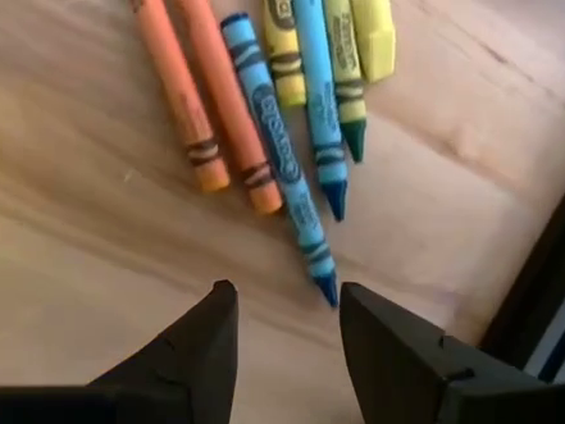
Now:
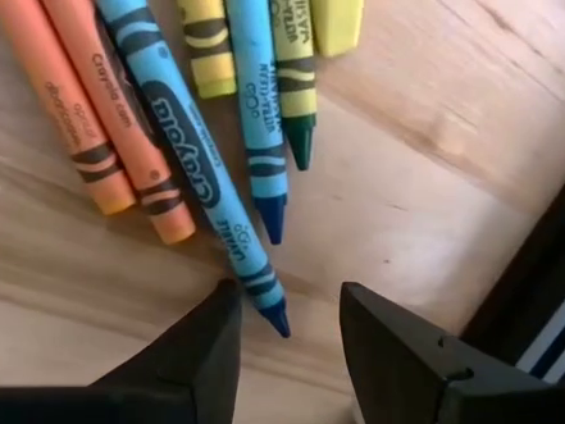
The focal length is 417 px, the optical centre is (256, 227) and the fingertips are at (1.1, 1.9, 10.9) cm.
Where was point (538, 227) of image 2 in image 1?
[550, 223]
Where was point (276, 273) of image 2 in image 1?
[331, 251]
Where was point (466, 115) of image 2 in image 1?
[479, 126]
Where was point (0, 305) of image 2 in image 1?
[107, 264]
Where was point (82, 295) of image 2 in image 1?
[178, 260]
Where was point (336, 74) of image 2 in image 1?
[377, 95]
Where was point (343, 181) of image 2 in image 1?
[386, 176]
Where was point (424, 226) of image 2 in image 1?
[454, 217]
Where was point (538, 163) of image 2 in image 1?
[541, 166]
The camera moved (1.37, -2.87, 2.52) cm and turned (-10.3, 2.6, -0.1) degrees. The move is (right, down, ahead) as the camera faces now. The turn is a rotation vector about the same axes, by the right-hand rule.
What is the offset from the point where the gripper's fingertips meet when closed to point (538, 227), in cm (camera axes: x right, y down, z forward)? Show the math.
In image 1: (550, 223)
Lens distortion: small
Corrected for the turn = (550, 223) rotated by (10.3, -2.6, 0.1) degrees = (527, 149)
Disparity in y = 149 - 227 = -78 px
Pixels from centre = 149 - 227 = -78 px
Depth = (focal length * move down - pixels from centre * move ahead) / disparity = (417 * (-2.87) - (-78) * 2.52) / (-78) = (-1196.79 - (-196.56)) / (-78) = -1000.23 / (-78) = 12.8 cm
Right of the camera = (x - centre x) * depth / focal length = (538 - 256) * 12.8 / 417 = 8.7 cm
Down from the camera = (y - centre y) * depth / focal length = (227 - 227) * 12.8 / 417 = 0.0 cm
From the fingertips = (right, down, depth) - fingertips = (8.7, 0.0, 12.8) - (1.1, 1.9, 10.9) = (7.6, -1.9, 1.9) cm
Would the fingertips close on that exact spot? no
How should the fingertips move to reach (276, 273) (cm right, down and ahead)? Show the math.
In image 1: (331, 251)
Lens distortion: small
Corrected for the turn = (331, 251) rotated by (10.3, -2.6, 0.1) degrees = (312, 176)
Disparity in y = 176 - 273 = -97 px
Pixels from centre = 176 - 227 = -51 px
Depth = (focal length * move down - pixels from centre * move ahead) / disparity = (417 * (-2.87) - (-51) * 2.52) / (-97) = (-1196.79 - (-128.52)) / (-97) = -1068.27 / (-97) = 11.0 cm
Right of the camera = (x - centre x) * depth / focal length = (276 - 256) * 11.0 / 417 = 0.5 cm
Down from the camera = (y - centre y) * depth / focal length = (273 - 227) * 11.0 / 417 = 1.2 cm
From the fingertips = (right, down, depth) - fingertips = (0.5, 1.2, 11.0) - (1.1, 1.9, 10.9) = (-0.6, -0.7, 0.1) cm
Would the fingertips close on that exact spot? yes
